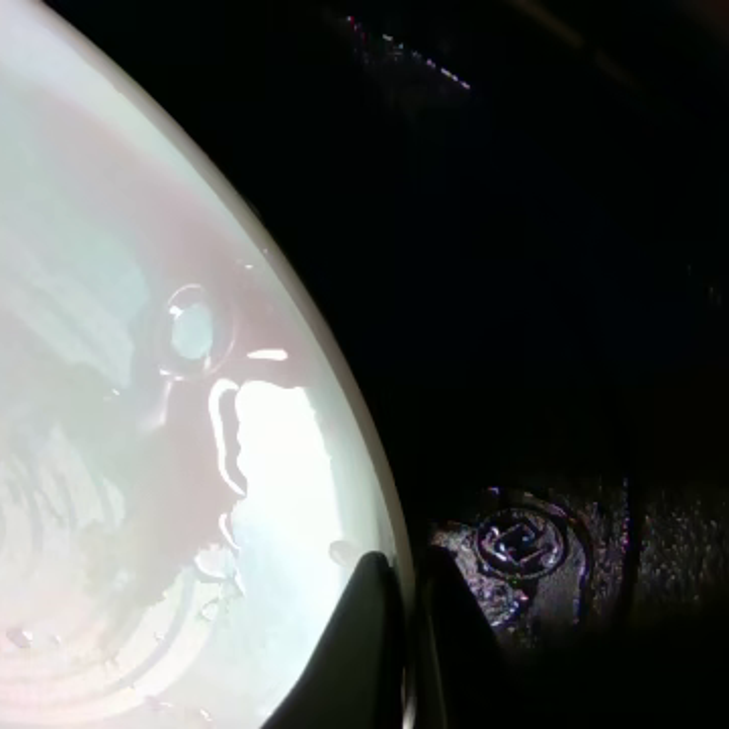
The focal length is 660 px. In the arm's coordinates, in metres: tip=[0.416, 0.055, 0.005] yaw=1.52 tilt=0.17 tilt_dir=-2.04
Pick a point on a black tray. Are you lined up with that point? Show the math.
Black tray: at (527, 545)
Going straight down, the gripper lands at: (388, 600)
Error right in the picture ~ 0.021 m
Error up in the picture ~ 0.004 m
Picture right, in the arm's axes = (cos(yaw), sin(yaw)) = (cos(1.52), sin(1.52)) = (0.051, 0.999)
Picture up, in the arm's axes = (-sin(yaw), cos(yaw)) = (-0.999, 0.051)
Move = error right * picture right + error up * picture up = 0.021 * (0.051, 0.999) + 0.004 * (-0.999, 0.051) = (-0.003, 0.021) m
Target = tip + move = (0.416, 0.055) + (-0.003, 0.021) = (0.413, 0.076) m
Distance to move = sqrt((-0.003)**2 + 0.021**2) = 0.021 m
Lined up (within 0.02 m)? 0.021 >= 0.02, so no
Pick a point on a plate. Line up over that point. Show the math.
Plate: at (13, 408)
Going straight down, the gripper lands at: (388, 600)
Error right in the picture ~ -0.062 m
Error up in the picture ~ 0.023 m
Picture right, in the arm's axes = (cos(yaw), sin(yaw)) = (cos(1.52), sin(1.52)) = (0.051, 0.999)
Picture up, in the arm's axes = (-sin(yaw), cos(yaw)) = (-0.999, 0.051)
Move = error right * picture right + error up * picture up = -0.062 * (0.051, 0.999) + 0.023 * (-0.999, 0.051) = (-0.026, -0.061) m
Target = tip + move = (0.416, 0.055) + (-0.026, -0.061) = (0.390, -0.006) m
Distance to move = sqrt((-0.026)**2 + (-0.061)**2) = 0.066 m
Lined up before moving (within 0.02 m)? 0.066 >= 0.02, so no
